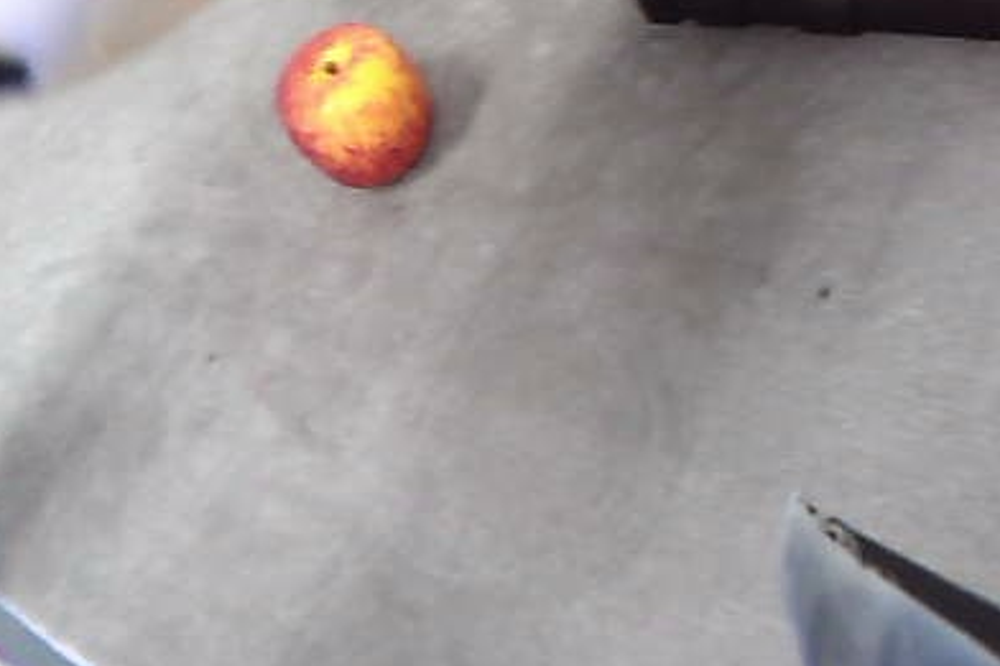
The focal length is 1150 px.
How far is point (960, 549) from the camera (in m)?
0.36
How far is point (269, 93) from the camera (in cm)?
66.2
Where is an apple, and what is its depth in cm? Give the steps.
Pixel: (355, 103)
Endpoints: (300, 49), (414, 162)
Apparent span = sqrt((414 - 300)^2 + (162 - 49)^2) = 161 px
True span ≈ 7.7 cm
Distance = focal length * true span / apparent span = 1150 * 7.7 / 161 = 55.0 cm
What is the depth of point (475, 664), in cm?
42.2
